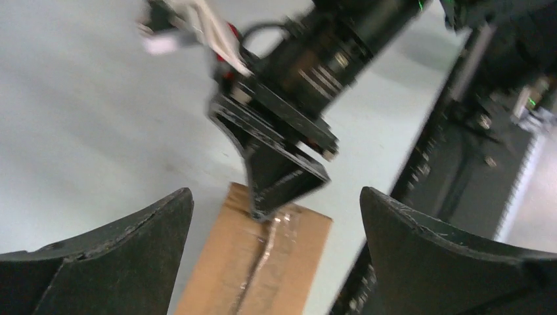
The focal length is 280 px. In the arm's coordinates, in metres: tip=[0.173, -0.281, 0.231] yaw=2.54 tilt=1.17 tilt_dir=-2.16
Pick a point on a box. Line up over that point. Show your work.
Box: at (256, 267)
Spot straight below the gripper: (280, 208)
Gap right in the picture ≈ -0.022 m
Gap up in the picture ≈ -0.046 m
Picture right, in the arm's axes = (cos(yaw), sin(yaw)) = (cos(2.54), sin(2.54)) = (-0.824, 0.566)
Picture up, in the arm's axes = (-sin(yaw), cos(yaw)) = (-0.566, -0.824)
Move = gap right × picture right + gap up × picture up = -0.022 × (-0.824, 0.566) + (-0.046) × (-0.566, -0.824) = (0.044, 0.025) m
Target = tip + move = (0.173, -0.281) + (0.044, 0.025) = (0.217, -0.256) m
Distance to move = √(0.044² + 0.025²) = 0.051 m
Lined up to begin with (within 0.02 m)? 0.051 ≥ 0.02, so no
